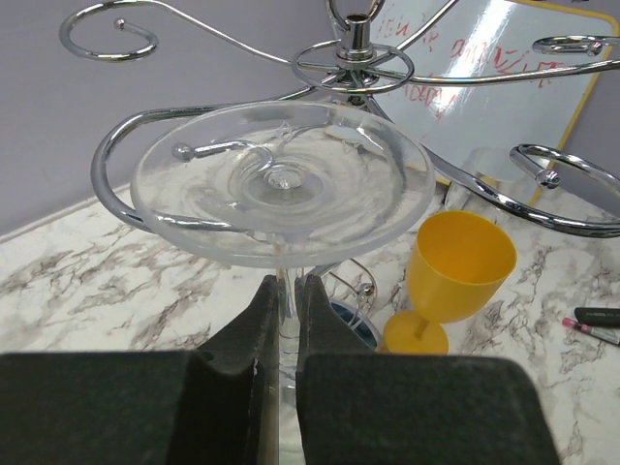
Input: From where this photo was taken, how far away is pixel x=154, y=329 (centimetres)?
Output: 42.7 cm.
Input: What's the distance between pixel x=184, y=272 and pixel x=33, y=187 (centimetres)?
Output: 24.4 cm.
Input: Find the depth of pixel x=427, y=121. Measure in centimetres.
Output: 59.9 cm.
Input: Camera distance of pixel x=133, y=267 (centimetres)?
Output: 48.3 cm.
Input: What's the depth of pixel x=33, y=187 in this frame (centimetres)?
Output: 50.8 cm.
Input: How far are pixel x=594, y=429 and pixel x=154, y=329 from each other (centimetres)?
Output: 47.4 cm.
